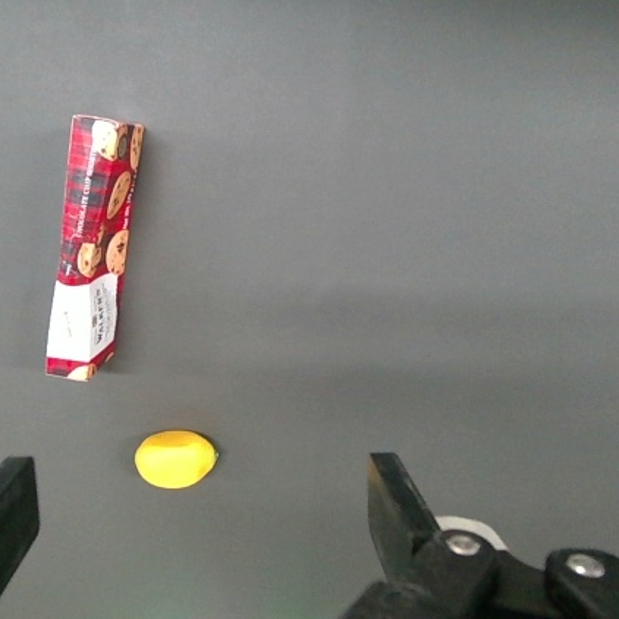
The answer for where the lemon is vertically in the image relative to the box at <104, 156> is down.
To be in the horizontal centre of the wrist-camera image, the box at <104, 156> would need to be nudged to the right.
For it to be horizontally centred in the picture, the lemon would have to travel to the right.
